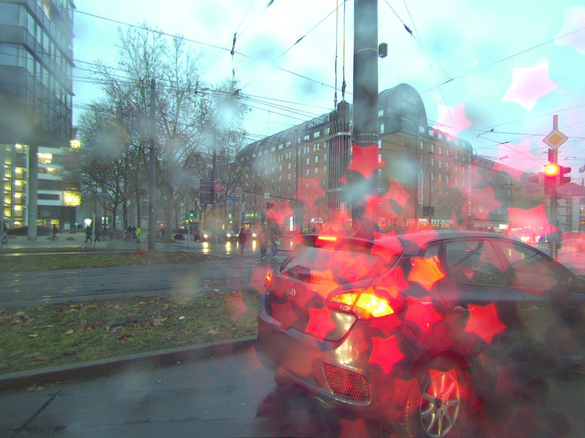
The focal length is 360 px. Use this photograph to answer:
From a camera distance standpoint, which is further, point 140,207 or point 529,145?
point 140,207

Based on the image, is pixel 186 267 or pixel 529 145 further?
pixel 186 267

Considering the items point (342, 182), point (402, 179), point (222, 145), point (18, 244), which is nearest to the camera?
point (342, 182)

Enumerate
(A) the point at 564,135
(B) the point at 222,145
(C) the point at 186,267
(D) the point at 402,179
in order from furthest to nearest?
(D) the point at 402,179, (B) the point at 222,145, (C) the point at 186,267, (A) the point at 564,135

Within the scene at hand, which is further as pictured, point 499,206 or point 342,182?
point 499,206

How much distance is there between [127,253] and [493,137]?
1632 cm

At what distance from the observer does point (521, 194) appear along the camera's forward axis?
35.9 feet

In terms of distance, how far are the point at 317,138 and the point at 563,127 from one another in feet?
27.0

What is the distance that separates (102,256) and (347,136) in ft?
48.4

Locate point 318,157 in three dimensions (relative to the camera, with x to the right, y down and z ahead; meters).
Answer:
(0.44, -1.02, 6.23)

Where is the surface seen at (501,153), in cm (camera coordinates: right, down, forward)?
(621, -187, 1105)

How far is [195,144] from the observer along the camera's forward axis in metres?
38.3

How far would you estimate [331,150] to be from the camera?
6.26 meters

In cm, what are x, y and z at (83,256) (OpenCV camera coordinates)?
(-985, 170, 1646)

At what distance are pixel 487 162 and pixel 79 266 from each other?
1426 cm

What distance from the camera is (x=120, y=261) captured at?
1486 centimetres

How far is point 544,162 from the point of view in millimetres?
29305

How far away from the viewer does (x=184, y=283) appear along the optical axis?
32.0 feet

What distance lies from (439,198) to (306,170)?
78.4 m

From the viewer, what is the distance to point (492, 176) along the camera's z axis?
37.1 feet

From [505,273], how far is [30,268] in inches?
557

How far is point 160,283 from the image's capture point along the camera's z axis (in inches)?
384

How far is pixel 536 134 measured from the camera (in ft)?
34.8
